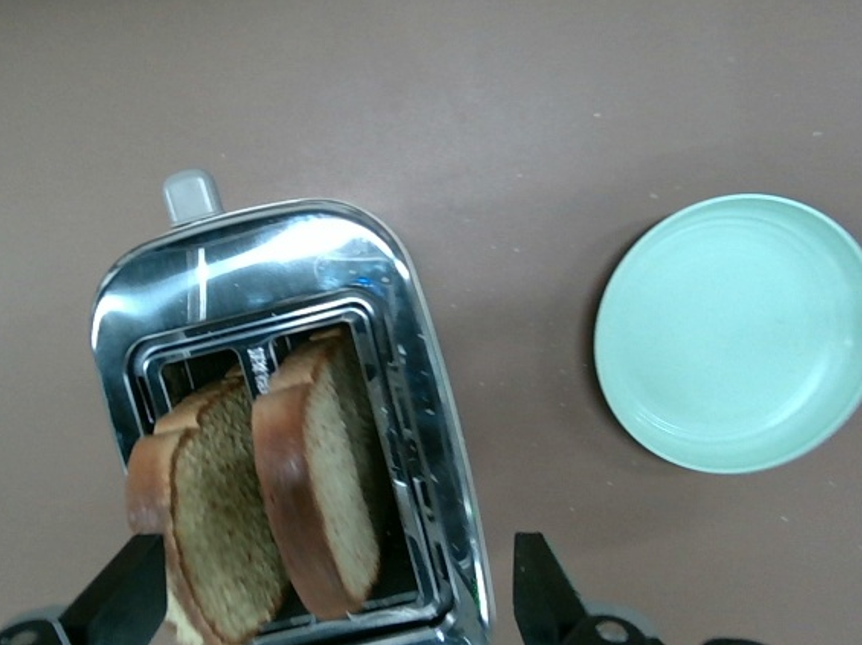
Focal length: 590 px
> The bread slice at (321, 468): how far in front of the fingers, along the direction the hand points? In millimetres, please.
67 mm.
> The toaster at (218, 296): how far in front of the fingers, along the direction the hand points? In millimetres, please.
97 mm.
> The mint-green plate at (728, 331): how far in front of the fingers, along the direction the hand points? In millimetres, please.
271 mm.
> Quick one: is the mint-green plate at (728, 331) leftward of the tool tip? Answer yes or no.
No.
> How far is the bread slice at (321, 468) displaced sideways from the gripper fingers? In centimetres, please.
1.2 cm left.
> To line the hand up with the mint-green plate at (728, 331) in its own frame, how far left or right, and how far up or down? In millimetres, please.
266 mm right, 32 mm up.
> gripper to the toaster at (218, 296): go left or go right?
Left.
